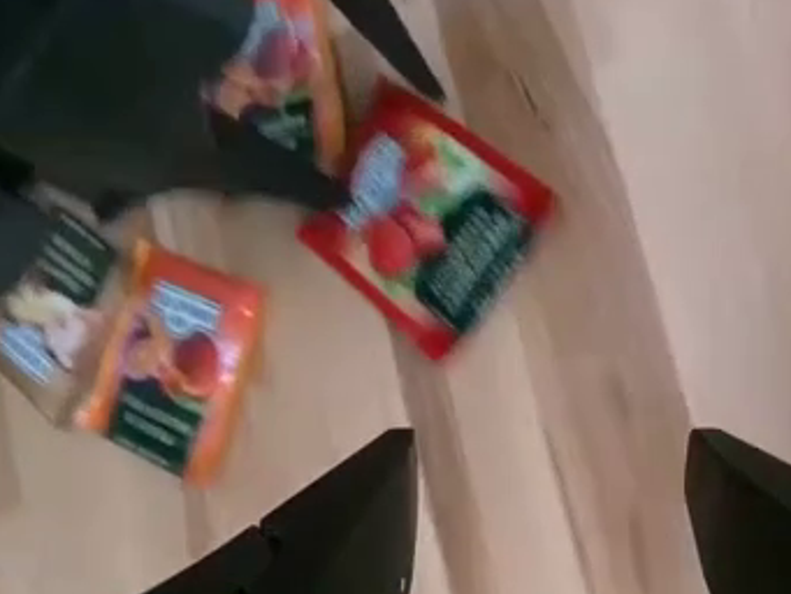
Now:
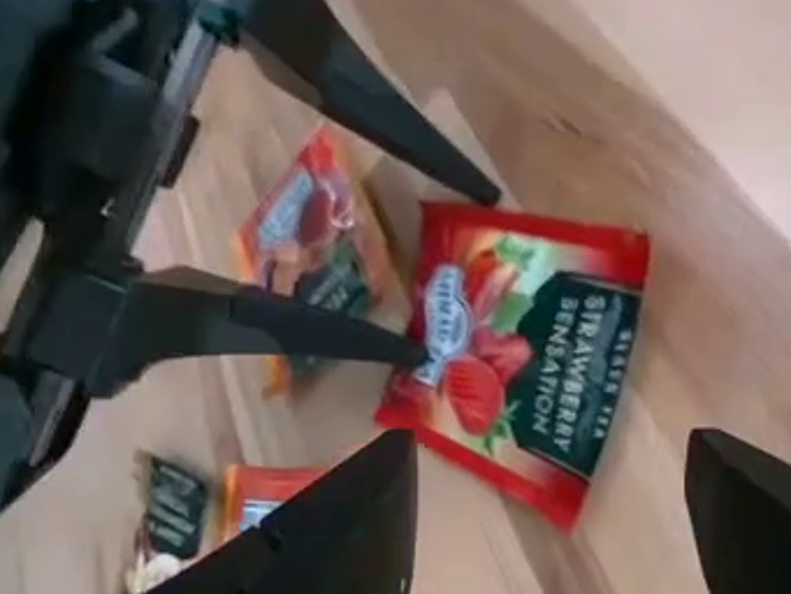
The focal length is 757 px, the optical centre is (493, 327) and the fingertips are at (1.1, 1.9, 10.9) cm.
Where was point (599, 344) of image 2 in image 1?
[494, 250]
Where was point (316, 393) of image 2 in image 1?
[242, 197]
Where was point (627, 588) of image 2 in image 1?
[464, 413]
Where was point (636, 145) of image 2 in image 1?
[571, 140]
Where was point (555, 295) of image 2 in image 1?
[473, 202]
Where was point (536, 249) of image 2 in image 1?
[468, 162]
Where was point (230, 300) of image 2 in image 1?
[219, 134]
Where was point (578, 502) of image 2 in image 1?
[447, 347]
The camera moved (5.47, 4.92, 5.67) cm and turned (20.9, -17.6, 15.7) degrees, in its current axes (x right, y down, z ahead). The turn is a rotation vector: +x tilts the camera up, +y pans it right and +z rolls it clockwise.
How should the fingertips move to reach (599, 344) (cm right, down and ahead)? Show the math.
In image 1: (494, 250)
Lens distortion: small
With the camera's turn undone = (494, 250) rotated by (-20.9, 17.6, -15.7) degrees = (755, 501)
Disparity in y = 501 - 344 = 157 px
Pixels from centre = 501 - 327 = 174 px
Depth = (focal length * move down - pixels from centre * move ahead) / disparity = (757 * 4.92 - 174 * 5.67) / 157 = (3724.44 - 986.58) / 157 = 2737.86 / 157 = 17.4 cm
Right of the camera = (x - centre x) * depth / focal length = (599 - 493) * 17.4 / 757 = 2.4 cm
Down from the camera = (y - centre y) * depth / focal length = (344 - 327) * 17.4 / 757 = 0.4 cm
Offset = (right, down, depth) - fingertips = (2.4, 0.4, 17.4) - (1.1, 1.9, 10.9) = (1.3, -1.5, 6.5) cm
Between the fingers? no
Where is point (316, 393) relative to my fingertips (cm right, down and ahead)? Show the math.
In image 1: (242, 197)
Lens distortion: small
With the camera's turn undone = (242, 197) rotated by (-20.9, 17.6, -15.7) degrees = (494, 514)
Disparity in x = 494 - 316 = 178 px
Pixels from centre = 494 - 493 = 1 px
Depth = (focal length * move right - pixels from centre * move ahead) / disparity = (757 * 5.47 - 1 * 5.67) / 178 = (4140.79 - 5.67) / 178 = 4135.12 / 178 = 23.2 cm
Right of the camera = (x - centre x) * depth / focal length = (316 - 493) * 23.2 / 757 = -5.4 cm
Down from the camera = (y - centre y) * depth / focal length = (393 - 327) * 23.2 / 757 = 2.0 cm
Offset = (right, down, depth) - fingertips = (-5.4, 2.0, 23.2) - (1.1, 1.9, 10.9) = (-6.5, 0.1, 12.3) cm
Between the fingers? no
